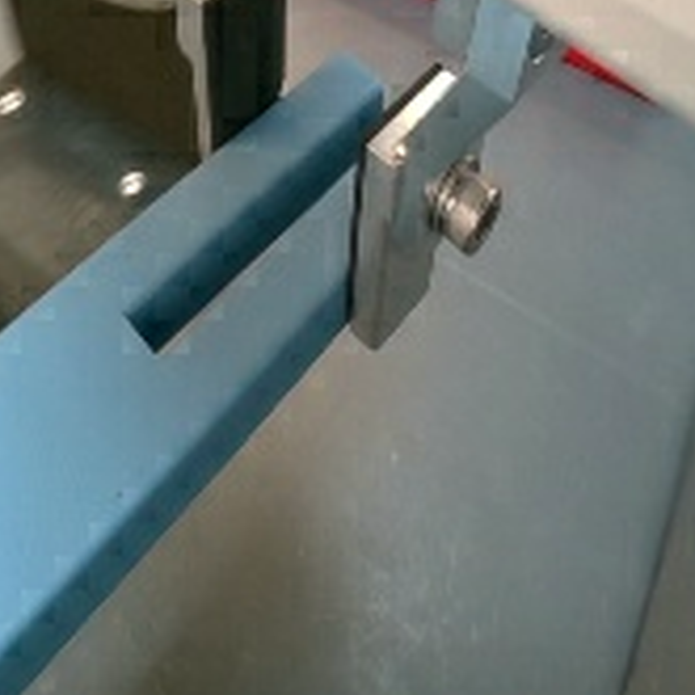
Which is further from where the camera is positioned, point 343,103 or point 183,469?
point 343,103

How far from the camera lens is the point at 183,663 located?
202 mm

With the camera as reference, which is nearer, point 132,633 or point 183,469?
point 183,469

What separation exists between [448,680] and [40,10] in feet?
0.88

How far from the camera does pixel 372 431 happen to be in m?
0.25

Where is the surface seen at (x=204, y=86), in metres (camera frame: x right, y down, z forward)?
(-0.033, -0.044, 0.147)

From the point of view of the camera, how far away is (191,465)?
0.396 feet

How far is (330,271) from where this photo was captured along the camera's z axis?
139 mm

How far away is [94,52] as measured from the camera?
281mm

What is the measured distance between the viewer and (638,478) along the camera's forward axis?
0.25 m

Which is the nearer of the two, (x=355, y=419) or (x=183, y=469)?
(x=183, y=469)

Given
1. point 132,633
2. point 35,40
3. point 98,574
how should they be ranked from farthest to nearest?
1. point 35,40
2. point 132,633
3. point 98,574

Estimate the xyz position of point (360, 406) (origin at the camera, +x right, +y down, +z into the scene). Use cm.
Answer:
(0.4, 1.7, 25.2)

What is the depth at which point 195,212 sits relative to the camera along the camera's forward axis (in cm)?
14.2

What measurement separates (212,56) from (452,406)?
0.15 metres

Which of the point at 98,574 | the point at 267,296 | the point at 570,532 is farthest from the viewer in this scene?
the point at 570,532

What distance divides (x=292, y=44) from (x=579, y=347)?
188 millimetres

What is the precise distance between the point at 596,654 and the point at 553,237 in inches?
5.47

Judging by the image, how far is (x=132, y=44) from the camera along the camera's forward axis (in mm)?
266

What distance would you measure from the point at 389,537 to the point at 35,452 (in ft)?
0.46

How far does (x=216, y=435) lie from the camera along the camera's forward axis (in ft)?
0.41

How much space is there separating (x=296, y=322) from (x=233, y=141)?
0.04m

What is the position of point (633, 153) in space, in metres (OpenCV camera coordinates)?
(0.137, -0.070, 0.332)
